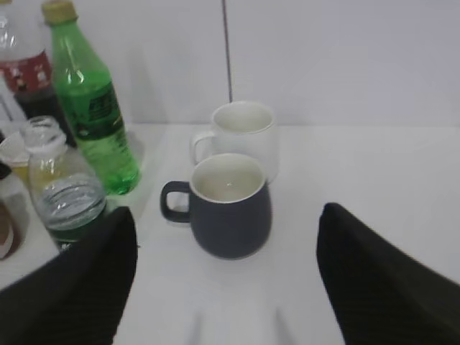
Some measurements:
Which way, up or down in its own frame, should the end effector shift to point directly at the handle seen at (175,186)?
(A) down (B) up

A

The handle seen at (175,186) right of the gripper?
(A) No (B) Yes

A

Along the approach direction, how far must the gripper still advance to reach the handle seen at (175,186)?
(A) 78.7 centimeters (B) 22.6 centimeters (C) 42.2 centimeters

B

